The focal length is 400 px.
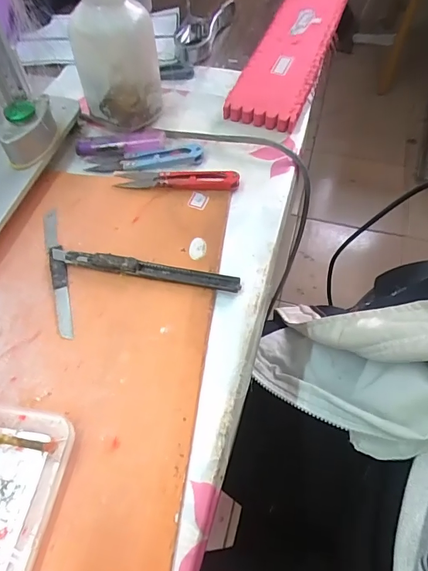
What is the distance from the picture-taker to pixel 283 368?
36.3 centimetres

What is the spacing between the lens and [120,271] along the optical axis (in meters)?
0.285

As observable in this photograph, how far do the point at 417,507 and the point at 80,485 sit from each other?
0.661ft

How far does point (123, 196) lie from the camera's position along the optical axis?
32.7cm

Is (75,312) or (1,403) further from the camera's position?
(75,312)

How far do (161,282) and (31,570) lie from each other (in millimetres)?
173

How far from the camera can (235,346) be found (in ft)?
0.853

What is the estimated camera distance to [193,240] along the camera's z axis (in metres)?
0.304

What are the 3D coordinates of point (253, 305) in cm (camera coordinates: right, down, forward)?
(2.7, 1.4, 27.8)

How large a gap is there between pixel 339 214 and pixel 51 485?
124.6cm

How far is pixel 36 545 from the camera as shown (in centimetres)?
20.0

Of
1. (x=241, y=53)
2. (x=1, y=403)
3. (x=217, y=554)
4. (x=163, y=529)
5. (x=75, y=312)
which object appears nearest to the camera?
(x=163, y=529)

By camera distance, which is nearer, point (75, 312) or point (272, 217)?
point (75, 312)

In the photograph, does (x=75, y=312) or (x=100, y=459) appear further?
(x=75, y=312)

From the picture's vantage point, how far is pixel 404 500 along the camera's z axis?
257mm

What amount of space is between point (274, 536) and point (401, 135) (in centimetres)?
166.6

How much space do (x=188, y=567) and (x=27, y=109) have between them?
319mm

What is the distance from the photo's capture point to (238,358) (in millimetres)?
257

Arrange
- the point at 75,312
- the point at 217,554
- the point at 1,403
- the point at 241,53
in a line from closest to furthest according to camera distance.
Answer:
the point at 1,403 < the point at 75,312 < the point at 217,554 < the point at 241,53

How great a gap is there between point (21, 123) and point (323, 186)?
3.629ft

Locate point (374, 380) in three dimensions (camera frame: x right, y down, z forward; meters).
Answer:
(0.125, 0.074, 0.314)

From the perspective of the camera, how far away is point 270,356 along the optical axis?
0.372 m

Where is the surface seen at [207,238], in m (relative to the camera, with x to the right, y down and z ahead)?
(-0.005, -0.035, 0.306)
